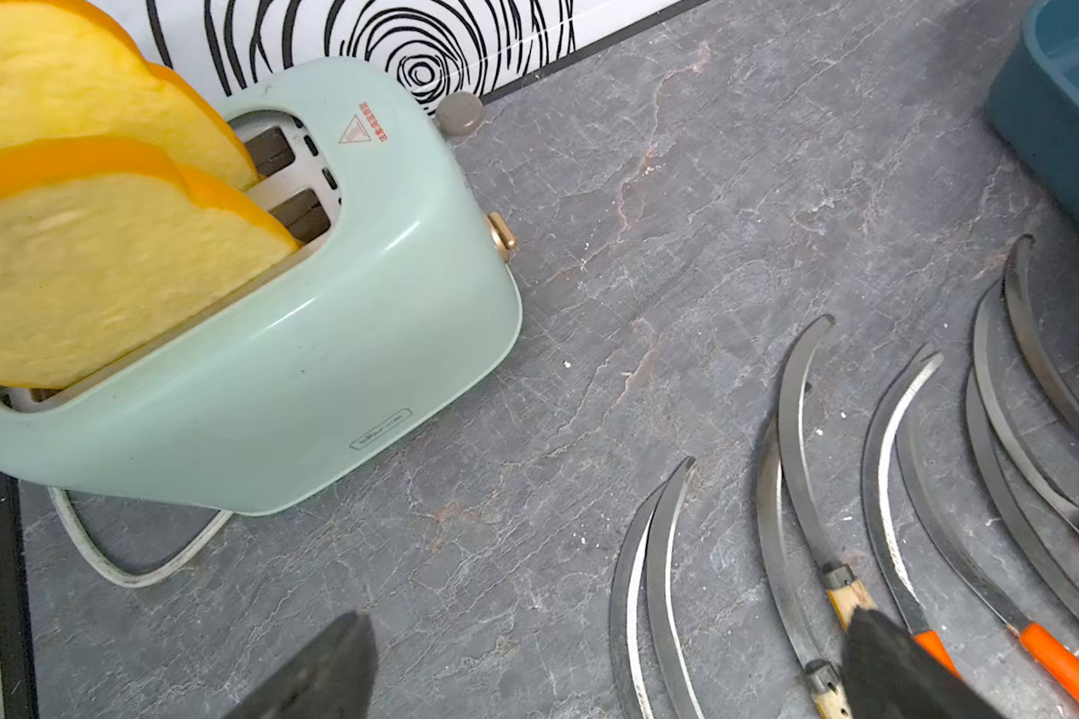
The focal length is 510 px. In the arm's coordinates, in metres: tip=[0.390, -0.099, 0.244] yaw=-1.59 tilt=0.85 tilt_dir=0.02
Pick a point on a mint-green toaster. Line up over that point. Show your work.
Mint-green toaster: pixel (300, 376)
Going straight down, the gripper lands at: (624, 580)
Gap right in the picture ≈ -0.144 m
Gap up in the picture ≈ 0.083 m
Picture right, in the arm's axes = (cos(yaw), sin(yaw)) = (cos(-1.59), sin(-1.59)) = (-0.019, -1.000)
Picture up, in the arm's axes = (-sin(yaw), cos(yaw)) = (1.000, -0.019)
Move = gap right * picture right + gap up * picture up = -0.144 * (-0.019, -1.000) + 0.083 * (1.000, -0.019) = (0.086, 0.142) m
Target = tip + move = (0.390, -0.099) + (0.086, 0.142) = (0.476, 0.043) m
Distance to move = sqrt(0.086^2 + 0.142^2) = 0.166 m
Already lined up (within 0.02 m)? 0.166 >= 0.02, so no
